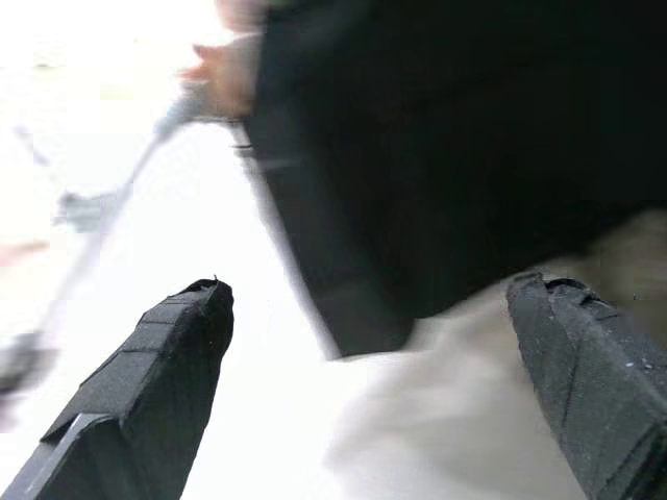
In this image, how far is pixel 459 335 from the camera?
85.3cm

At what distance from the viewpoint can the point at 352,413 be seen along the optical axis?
30.57 inches

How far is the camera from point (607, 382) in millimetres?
67

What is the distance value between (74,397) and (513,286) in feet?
0.300

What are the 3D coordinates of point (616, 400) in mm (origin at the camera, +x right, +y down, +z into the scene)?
(43, 24, 64)

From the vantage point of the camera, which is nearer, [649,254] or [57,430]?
[57,430]

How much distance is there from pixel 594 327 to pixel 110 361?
8.2 centimetres

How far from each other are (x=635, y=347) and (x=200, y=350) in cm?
7.5

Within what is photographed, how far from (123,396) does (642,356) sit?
0.259 ft

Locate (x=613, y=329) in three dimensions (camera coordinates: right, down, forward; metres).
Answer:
(0.048, 0.015, 0.072)

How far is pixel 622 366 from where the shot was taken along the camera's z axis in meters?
0.064

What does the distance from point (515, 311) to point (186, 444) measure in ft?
0.247

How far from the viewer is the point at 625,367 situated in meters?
0.063

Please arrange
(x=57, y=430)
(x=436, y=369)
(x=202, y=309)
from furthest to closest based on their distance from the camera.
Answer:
(x=436, y=369) > (x=202, y=309) > (x=57, y=430)

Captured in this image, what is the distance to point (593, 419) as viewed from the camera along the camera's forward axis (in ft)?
0.231

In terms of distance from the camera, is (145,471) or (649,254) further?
(649,254)

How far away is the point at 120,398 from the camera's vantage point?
0.061 m

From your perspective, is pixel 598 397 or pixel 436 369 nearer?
pixel 598 397

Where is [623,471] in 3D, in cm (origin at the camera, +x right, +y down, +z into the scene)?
(4.4, 3.5, 6.4)

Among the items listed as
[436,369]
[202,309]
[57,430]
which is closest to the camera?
[57,430]

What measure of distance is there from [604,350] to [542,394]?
0.95 inches

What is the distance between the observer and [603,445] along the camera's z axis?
0.068m

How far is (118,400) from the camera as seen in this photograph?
0.061 m
